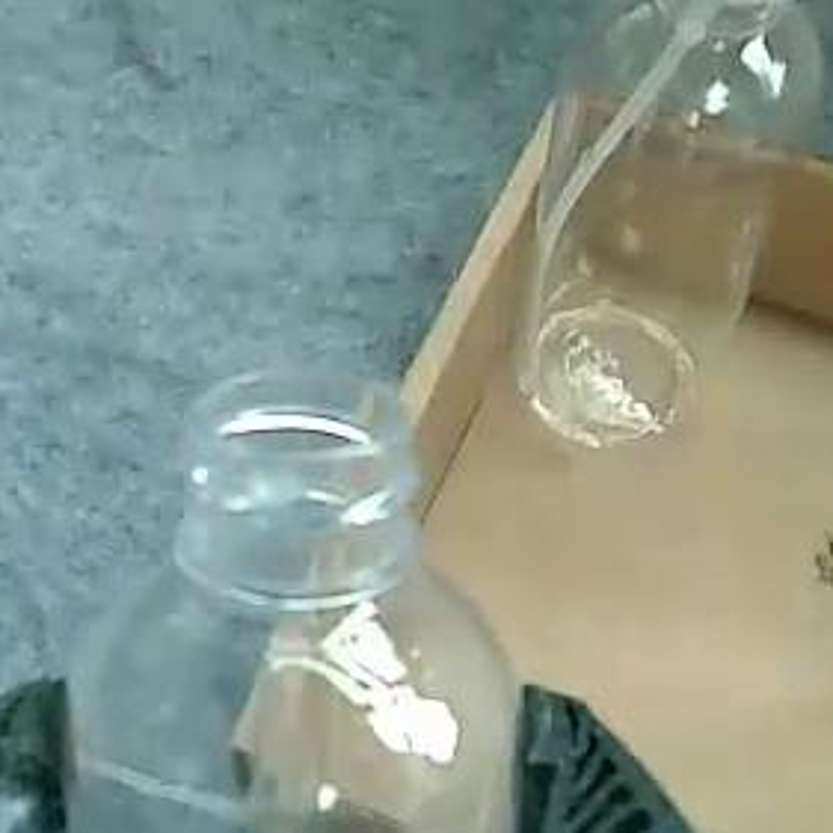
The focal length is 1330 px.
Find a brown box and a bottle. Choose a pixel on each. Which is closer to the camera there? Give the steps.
Brown box: at (647, 576), depth ≈ 25.8 cm
Bottle: at (695, 84), depth ≈ 20.5 cm
Depths: 20.5 < 25.8
Closer: bottle
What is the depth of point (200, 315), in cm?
29.3
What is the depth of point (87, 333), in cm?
29.1
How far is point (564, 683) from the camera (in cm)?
24.8
